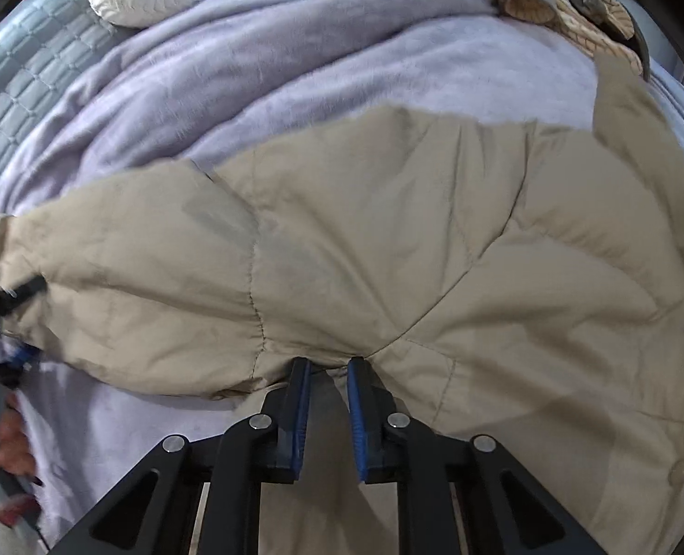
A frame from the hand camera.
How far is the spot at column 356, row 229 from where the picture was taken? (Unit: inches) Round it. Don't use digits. Five inches.
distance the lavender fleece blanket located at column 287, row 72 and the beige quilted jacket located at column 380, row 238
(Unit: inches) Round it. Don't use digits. Nine inches.
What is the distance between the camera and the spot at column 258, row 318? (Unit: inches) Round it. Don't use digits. Five inches.
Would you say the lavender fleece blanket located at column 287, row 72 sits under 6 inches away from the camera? No.
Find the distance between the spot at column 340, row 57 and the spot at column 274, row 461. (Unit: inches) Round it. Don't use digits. Fourteen inches.
